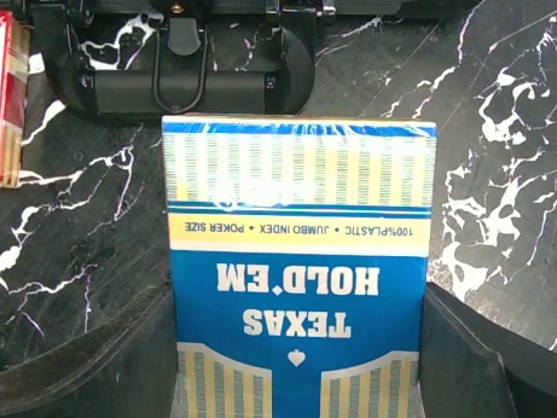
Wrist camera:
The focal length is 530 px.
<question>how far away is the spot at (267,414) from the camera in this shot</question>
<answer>137 millimeters from the camera.</answer>
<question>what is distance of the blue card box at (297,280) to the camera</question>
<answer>Roughly 129 millimeters from the viewpoint.</answer>
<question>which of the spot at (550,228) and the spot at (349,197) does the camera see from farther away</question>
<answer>The spot at (550,228) is farther.</answer>
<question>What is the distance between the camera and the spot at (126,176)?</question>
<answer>About 291 millimeters.</answer>
